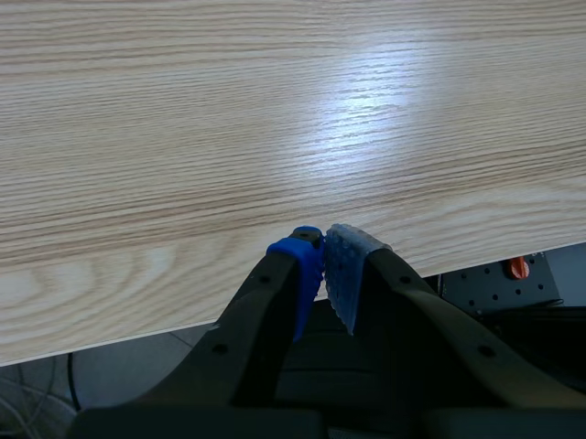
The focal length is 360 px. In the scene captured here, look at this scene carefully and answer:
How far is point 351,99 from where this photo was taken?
182 mm

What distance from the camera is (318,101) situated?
0.179 m

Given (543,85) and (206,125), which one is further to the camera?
(543,85)

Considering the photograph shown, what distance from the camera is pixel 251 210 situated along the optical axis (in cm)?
16.2

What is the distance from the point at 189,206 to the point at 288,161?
5.0cm

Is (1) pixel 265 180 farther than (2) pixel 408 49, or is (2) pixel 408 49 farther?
(2) pixel 408 49

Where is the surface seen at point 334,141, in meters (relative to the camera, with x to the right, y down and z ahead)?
(0.019, -0.042, 0.175)

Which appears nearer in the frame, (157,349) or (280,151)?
(280,151)

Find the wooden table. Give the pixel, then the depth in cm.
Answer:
(183, 183), 16.0 cm

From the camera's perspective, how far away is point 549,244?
17.7 centimetres

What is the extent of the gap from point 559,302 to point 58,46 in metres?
0.496

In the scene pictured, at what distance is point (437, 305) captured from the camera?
7.9 centimetres

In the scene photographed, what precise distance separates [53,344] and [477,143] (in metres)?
0.214

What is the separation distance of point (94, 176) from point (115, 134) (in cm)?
2.1

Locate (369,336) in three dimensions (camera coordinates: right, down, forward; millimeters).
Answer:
(21, 31, 103)

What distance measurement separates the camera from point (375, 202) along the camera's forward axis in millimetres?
170

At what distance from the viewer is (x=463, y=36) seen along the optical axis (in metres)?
0.201

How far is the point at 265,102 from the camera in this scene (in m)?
0.175
